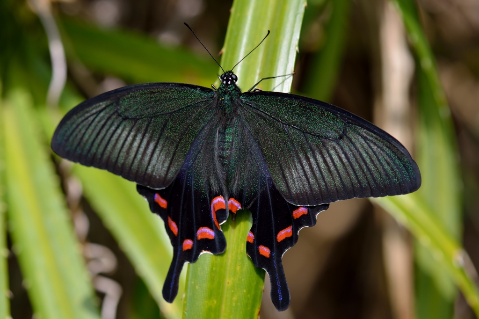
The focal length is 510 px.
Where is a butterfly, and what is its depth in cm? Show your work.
Pixel: (235, 162)
Edges: (51, 141), (419, 184)
Apparent size = √((419 - 51)² + (184 - 141)²) = 371 px
True size ≈ 9.6 cm
Distance from the camera = focal length · true size / apparent size = 510 · 9.6 / 371 = 13.2 cm
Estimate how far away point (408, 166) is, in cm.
11.8
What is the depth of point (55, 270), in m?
0.149
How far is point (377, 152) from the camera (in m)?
0.120
